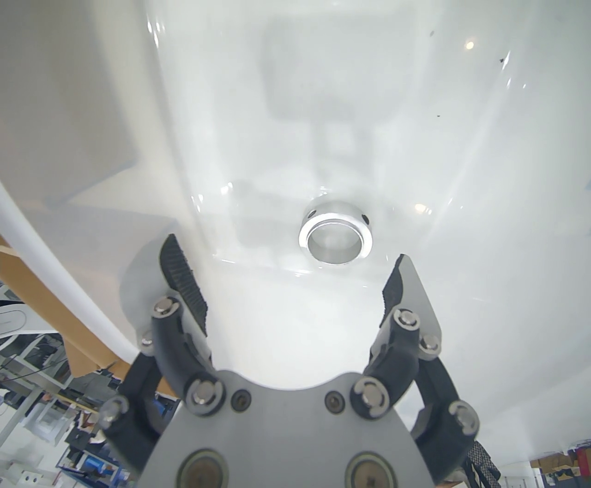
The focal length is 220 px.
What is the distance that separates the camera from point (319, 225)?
141 millimetres

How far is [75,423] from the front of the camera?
98.33 inches

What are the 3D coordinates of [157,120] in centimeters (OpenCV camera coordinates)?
(-8.2, -7.9, 13.4)

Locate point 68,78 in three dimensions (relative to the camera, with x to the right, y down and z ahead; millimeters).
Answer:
(-113, -87, 101)

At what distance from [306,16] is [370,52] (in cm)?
3.2

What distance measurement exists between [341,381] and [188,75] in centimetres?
15.8

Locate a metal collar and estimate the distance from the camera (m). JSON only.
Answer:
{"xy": [334, 234], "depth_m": 0.158}

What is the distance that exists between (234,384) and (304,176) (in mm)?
115

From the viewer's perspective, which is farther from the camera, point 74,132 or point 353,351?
point 353,351

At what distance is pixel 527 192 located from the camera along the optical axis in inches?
4.51

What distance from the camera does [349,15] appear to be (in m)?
0.088

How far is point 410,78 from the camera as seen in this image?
0.318ft

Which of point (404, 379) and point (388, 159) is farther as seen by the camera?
point (388, 159)

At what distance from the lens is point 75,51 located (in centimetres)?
10.1

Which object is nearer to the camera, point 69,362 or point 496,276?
point 496,276

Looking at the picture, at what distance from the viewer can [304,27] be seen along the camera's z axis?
93mm

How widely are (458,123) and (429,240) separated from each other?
7.3cm

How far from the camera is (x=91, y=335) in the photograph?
13.05 inches
